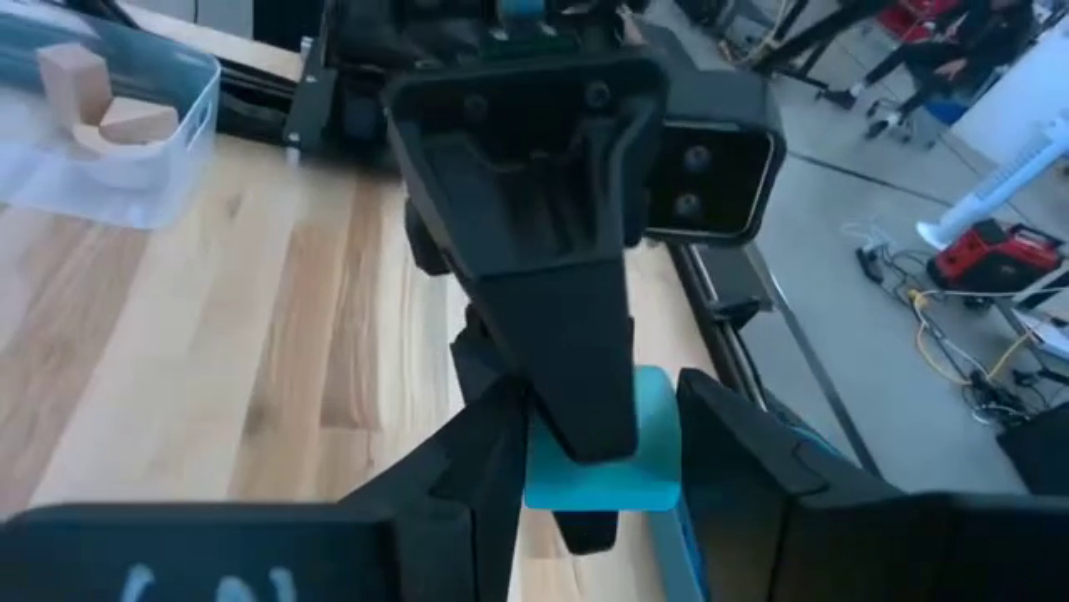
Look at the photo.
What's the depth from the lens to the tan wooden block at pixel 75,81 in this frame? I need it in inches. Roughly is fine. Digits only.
17
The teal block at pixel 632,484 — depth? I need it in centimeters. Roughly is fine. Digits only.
10
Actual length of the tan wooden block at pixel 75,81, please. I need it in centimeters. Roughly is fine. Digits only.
6
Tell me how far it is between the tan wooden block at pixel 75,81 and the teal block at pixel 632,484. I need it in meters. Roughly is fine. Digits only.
0.54
